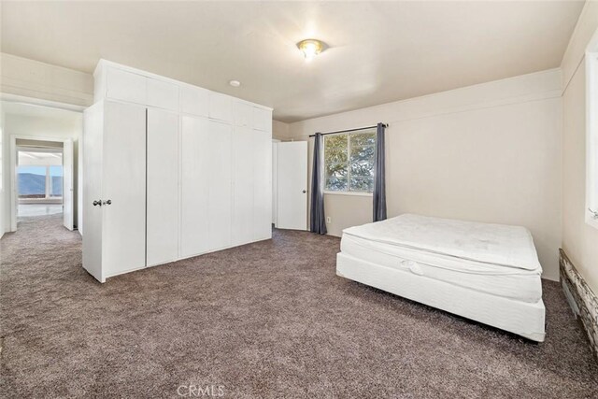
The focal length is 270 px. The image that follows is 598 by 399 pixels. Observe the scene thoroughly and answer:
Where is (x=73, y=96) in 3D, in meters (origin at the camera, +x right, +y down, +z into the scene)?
(-2.75, -1.25, 3.25)

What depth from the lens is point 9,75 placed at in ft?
9.45

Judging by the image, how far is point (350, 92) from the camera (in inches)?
160

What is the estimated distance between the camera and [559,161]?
3113 millimetres

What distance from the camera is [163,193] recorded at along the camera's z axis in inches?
139

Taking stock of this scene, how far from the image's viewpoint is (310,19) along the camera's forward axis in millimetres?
2205

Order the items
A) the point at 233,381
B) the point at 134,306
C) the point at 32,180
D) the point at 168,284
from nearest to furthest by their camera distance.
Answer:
1. the point at 233,381
2. the point at 134,306
3. the point at 168,284
4. the point at 32,180

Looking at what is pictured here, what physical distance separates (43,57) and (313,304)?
12.8 feet

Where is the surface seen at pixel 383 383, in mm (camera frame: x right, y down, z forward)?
(473, 1030, 1491)

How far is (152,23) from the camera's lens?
2.29m

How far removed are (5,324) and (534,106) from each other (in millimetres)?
5654

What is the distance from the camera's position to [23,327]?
2021mm

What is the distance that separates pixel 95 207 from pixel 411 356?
11.1 feet

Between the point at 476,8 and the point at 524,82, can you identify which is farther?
the point at 524,82

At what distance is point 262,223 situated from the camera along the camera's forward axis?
4898mm

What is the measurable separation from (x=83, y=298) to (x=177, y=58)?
2620 mm

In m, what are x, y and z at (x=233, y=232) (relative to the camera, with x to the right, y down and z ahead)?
(-1.09, 0.54, 4.40)

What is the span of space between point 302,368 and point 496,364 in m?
1.21

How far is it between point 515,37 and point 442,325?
265 cm

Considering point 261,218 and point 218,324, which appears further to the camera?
point 261,218

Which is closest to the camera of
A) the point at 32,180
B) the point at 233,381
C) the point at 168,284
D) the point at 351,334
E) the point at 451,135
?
the point at 233,381

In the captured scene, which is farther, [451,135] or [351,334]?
[451,135]

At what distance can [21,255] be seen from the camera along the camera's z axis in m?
3.84
